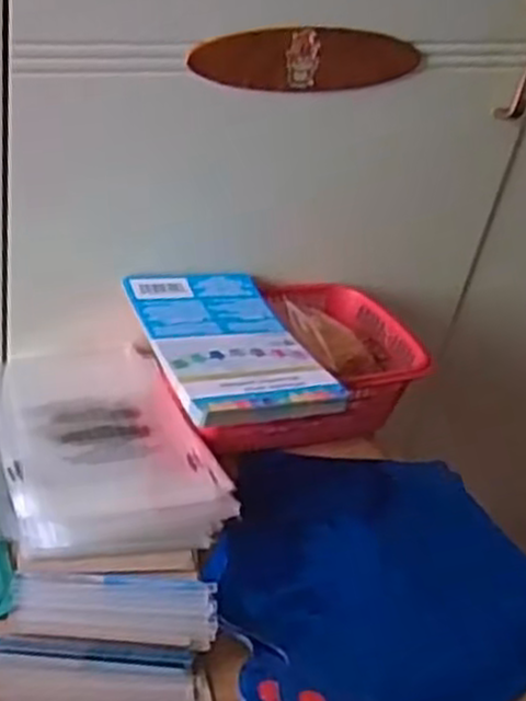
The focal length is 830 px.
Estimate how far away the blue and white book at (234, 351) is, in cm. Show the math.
Endpoints: (123, 278), (346, 407)
Actual span ≈ 19.4 cm
Span in pixels = √((346 - 123)² + (407 - 278)²) = 258 px
Depth = focal length · actual span / span in pixels = 830 · 19.4 / 258 = 62.4 cm
